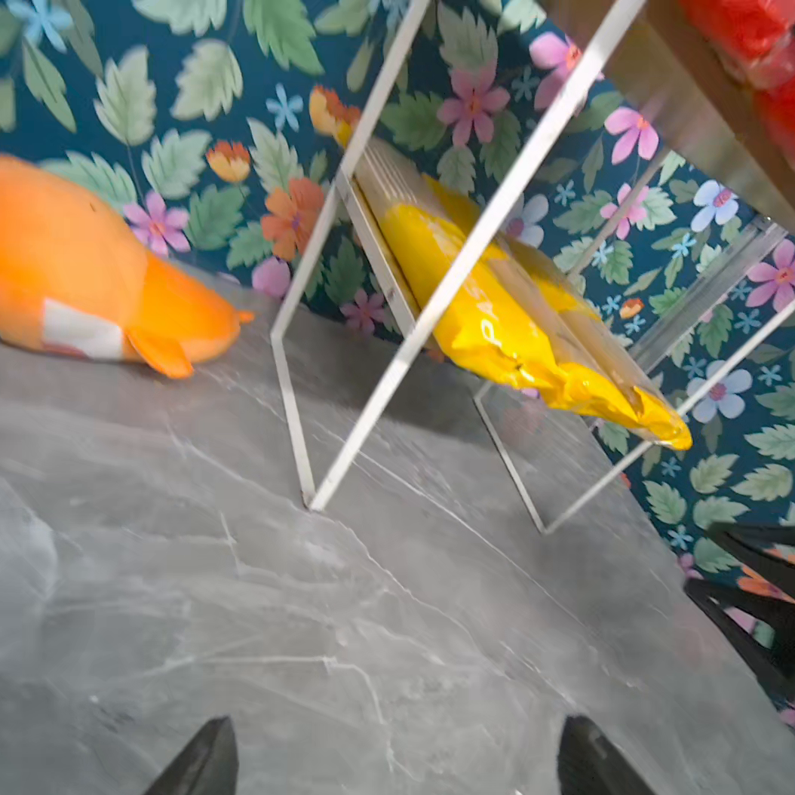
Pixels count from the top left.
### my fingertips and the orange plush whale near (12, 240): how far apart?
A) 32.3 centimeters B) 17.0 centimeters
A) 32.3 centimeters

